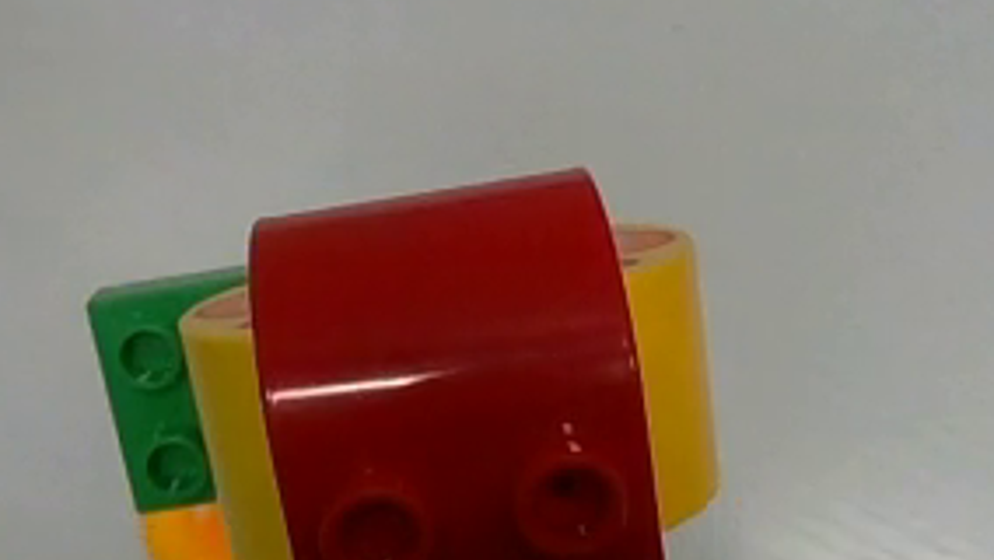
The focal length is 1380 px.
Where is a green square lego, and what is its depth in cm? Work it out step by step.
Pixel: (134, 316)
Opposite edges: (164, 282), (200, 503)
Apparent size = √((200 - 164)² + (503 - 282)²) = 224 px
Real size ≈ 3.1 cm
Depth = focal length · real size / apparent size = 1380 · 3.1 / 224 = 19.1 cm
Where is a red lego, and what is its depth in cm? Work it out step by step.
Pixel: (446, 341)
Opposite edges: (291, 533), (650, 474)
Apparent size = √((650 - 291)² + (533 - 474)²) = 364 px
Real size ≈ 3.1 cm
Depth = focal length · real size / apparent size = 1380 · 3.1 / 364 = 11.8 cm
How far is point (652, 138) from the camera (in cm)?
36.5
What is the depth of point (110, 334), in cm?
18.7
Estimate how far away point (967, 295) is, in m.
0.343
